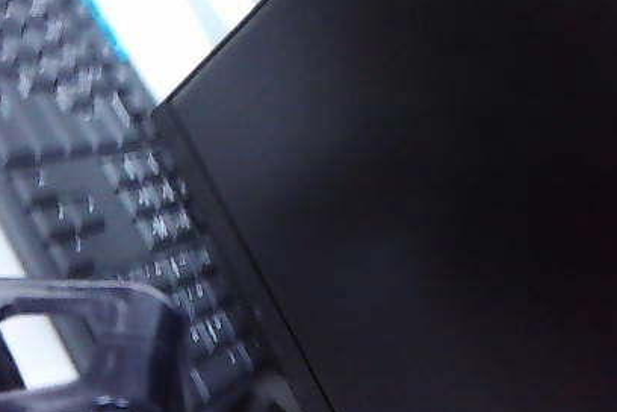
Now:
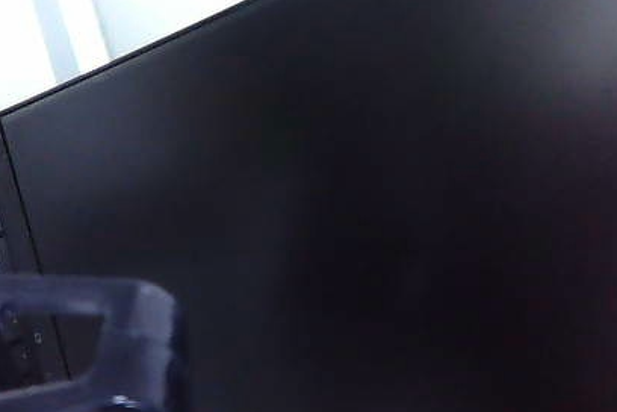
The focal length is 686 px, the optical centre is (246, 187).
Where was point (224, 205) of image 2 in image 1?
[419, 116]
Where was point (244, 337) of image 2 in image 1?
[484, 261]
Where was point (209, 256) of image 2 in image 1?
[417, 180]
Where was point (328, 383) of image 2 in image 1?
[611, 292]
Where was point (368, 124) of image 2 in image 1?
out of view
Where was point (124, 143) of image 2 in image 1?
[292, 86]
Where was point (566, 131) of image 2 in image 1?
out of view
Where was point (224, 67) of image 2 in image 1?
out of view
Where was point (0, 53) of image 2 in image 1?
[164, 59]
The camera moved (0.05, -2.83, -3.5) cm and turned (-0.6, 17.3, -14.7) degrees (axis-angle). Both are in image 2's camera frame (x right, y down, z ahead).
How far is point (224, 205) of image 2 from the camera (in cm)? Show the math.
Same point in image 1: (419, 116)
Lens distortion: small
With the camera's turn undone = (419, 116) rotated by (0.6, -17.3, 14.7) degrees = (223, 130)
Shift in y = 130 - 205 = -75 px
Pixels from centre = 130 - 187 = -57 px
Depth = (focal length × move down - pixels from centre × move ahead) / shift = (686 × (-2.83) - (-57) × (-3.5)) / (-75) = (-1941.38 - 199.5) / (-75) = -2140.88 / (-75) = 28.5 cm
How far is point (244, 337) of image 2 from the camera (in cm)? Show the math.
Same point in image 1: (484, 261)
Lens distortion: small
With the camera's turn undone = (484, 261) rotated by (0.6, -17.3, 14.7) degrees = (246, 279)
Shift in y = 279 - 337 = -58 px
Pixels from centre = 279 - 187 = 92 px
Depth = (focal length × move down - pixels from centre × move ahead) / shift = (686 × (-2.83) - 92 × (-3.5)) / (-58) = (-1941.38 - (-322)) / (-58) = -1619.38 / (-58) = 27.9 cm
